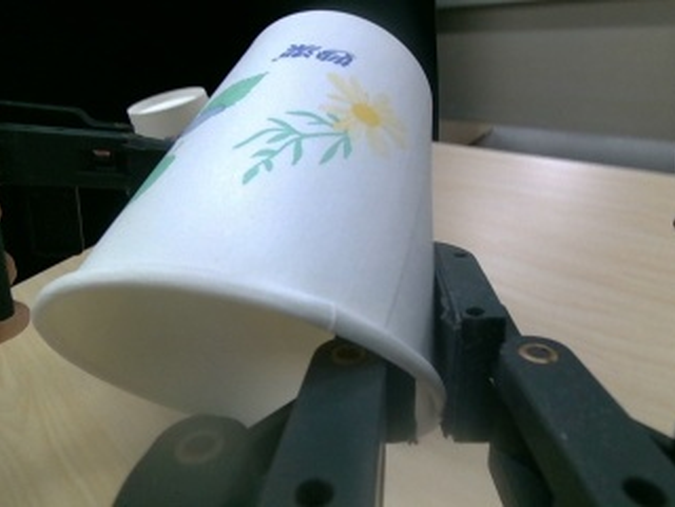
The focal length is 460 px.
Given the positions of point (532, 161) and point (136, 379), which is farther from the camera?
point (532, 161)

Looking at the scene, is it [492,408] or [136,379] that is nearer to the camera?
[492,408]

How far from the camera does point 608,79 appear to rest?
1.280m

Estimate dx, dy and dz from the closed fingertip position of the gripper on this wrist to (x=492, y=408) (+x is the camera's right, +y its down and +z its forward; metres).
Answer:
(0.010, 0.019, -0.032)

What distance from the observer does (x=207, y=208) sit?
75mm

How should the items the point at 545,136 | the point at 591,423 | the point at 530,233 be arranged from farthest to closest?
the point at 545,136 → the point at 530,233 → the point at 591,423

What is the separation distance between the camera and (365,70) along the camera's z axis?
111mm

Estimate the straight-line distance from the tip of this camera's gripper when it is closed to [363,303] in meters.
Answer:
0.042

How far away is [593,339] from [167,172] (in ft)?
0.934

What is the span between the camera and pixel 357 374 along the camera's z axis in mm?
67

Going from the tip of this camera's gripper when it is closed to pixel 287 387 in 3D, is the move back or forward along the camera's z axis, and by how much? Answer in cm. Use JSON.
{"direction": "forward", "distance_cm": 3.2}

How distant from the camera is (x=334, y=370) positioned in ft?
0.224

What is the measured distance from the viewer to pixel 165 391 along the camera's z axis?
4.82 inches

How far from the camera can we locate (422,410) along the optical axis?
8.3cm

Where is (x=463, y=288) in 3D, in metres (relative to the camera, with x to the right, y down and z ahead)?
(0.024, 0.007, 0.087)

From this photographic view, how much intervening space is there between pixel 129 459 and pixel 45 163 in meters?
0.200

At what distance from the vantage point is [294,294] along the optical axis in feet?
0.218

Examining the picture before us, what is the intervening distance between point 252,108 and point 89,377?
344 mm

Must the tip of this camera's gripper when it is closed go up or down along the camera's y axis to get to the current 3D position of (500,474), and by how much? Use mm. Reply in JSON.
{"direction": "down", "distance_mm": 28}

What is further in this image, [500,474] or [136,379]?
[136,379]

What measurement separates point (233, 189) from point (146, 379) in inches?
2.50

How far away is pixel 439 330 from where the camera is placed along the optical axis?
0.277ft

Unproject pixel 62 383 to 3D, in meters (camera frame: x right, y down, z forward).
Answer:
(-0.210, 0.099, 0.366)

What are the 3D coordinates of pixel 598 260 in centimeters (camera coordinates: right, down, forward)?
(20.4, 0.6, 34.2)

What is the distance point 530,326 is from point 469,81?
151.2 centimetres

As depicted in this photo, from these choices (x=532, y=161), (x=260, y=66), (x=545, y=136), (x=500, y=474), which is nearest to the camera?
(x=500, y=474)
